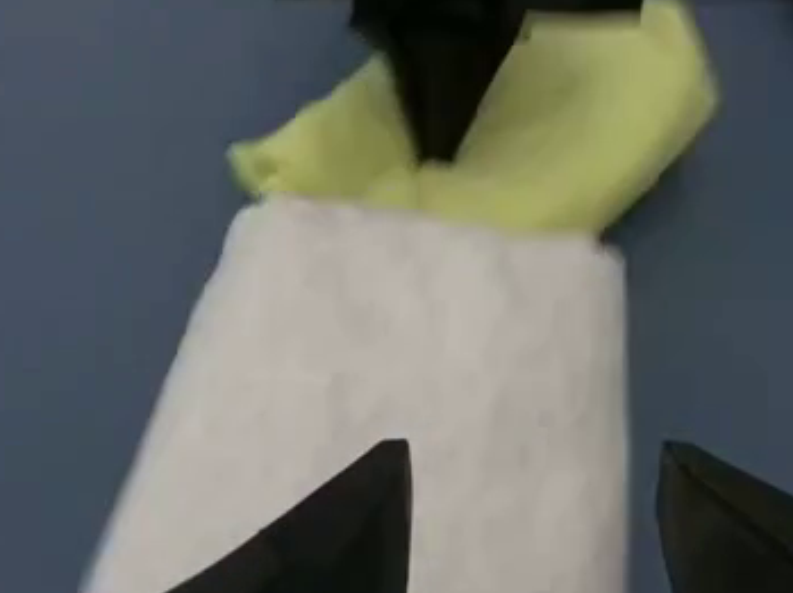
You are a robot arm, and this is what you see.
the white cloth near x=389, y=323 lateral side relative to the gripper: left
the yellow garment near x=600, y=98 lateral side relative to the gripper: right
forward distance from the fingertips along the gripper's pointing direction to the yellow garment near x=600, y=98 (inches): 10.9
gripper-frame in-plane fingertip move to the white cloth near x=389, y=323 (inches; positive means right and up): [-1.7, -0.9]
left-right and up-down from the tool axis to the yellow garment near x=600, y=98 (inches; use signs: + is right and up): [1.8, 2.0]
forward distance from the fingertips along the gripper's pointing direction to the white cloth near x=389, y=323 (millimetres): 146
